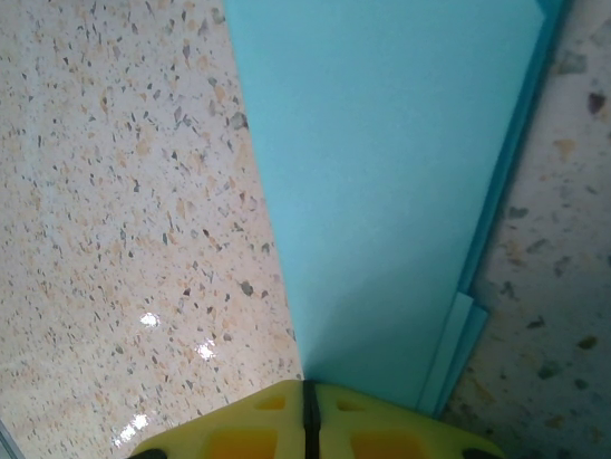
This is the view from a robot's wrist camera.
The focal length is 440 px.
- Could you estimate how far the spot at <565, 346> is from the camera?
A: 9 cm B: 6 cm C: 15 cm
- B
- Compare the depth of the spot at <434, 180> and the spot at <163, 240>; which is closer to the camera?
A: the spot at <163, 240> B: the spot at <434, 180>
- B
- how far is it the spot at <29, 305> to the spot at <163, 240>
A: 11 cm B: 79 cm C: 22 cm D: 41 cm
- A
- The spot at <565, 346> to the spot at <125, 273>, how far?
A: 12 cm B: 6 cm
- A
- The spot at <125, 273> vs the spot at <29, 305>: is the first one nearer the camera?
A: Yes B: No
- A
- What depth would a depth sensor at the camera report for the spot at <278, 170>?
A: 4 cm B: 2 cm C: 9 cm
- C
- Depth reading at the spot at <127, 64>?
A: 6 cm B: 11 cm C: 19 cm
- B
